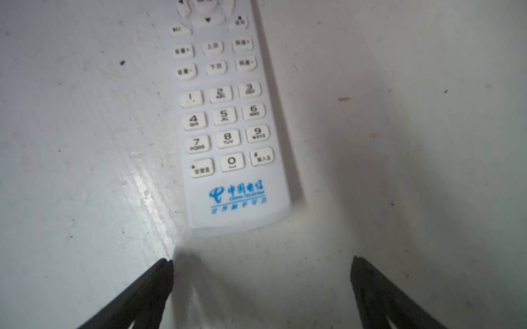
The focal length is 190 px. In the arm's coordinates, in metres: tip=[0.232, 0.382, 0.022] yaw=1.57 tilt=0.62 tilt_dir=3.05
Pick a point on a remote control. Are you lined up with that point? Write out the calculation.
Remote control: at (228, 128)
Where the gripper would land if lowered straight down: (259, 260)
Offset right in the image ≈ -0.017 m
Offset up in the image ≈ 0.065 m
Image right, in the arm's axes = (cos(yaw), sin(yaw)) = (cos(1.57), sin(1.57)) = (0.001, 1.000)
Image up, in the arm's axes = (-sin(yaw), cos(yaw)) = (-1.000, 0.001)
Move = offset right × image right + offset up × image up = -0.017 × (0.001, 1.000) + 0.065 × (-1.000, 0.001) = (-0.065, -0.017) m
Goal = tip + move = (0.232, 0.382) + (-0.065, -0.017) = (0.167, 0.365) m
Length of the move = √((-0.065)² + (-0.017)²) = 0.067 m
Lined up (within 0.02 m)? 0.067 ≥ 0.02, so no
